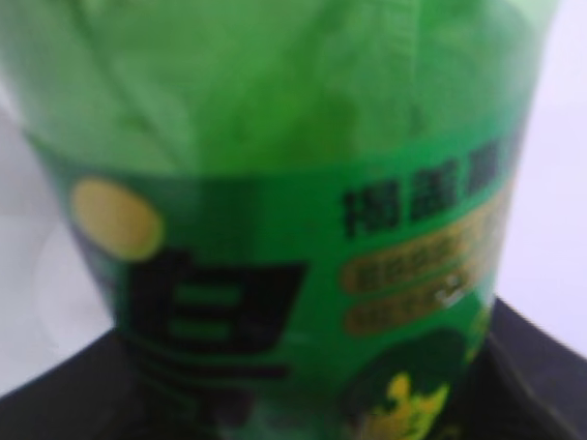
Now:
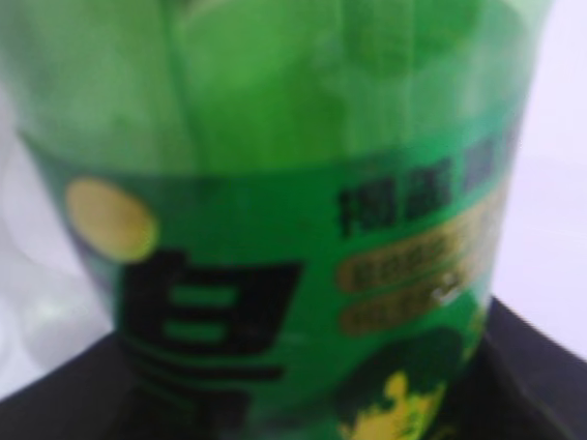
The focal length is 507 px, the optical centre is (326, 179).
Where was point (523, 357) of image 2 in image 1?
on the gripper
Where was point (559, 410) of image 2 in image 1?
on the gripper
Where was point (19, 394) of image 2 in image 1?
on the gripper
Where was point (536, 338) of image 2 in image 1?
on the gripper
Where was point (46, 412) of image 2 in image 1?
on the gripper
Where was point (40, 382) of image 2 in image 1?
on the gripper
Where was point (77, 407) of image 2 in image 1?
on the gripper
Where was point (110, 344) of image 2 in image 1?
on the gripper
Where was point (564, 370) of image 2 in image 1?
on the gripper
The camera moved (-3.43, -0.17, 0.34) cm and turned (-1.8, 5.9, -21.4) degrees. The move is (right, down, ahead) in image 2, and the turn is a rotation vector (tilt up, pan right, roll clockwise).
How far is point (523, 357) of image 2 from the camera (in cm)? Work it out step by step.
Same point in image 1: it moves with the camera, so can't triangulate
Depth ≈ 7.5 cm
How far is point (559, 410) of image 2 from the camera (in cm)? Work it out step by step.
Same point in image 1: it moves with the camera, so can't triangulate
Depth ≈ 6.1 cm
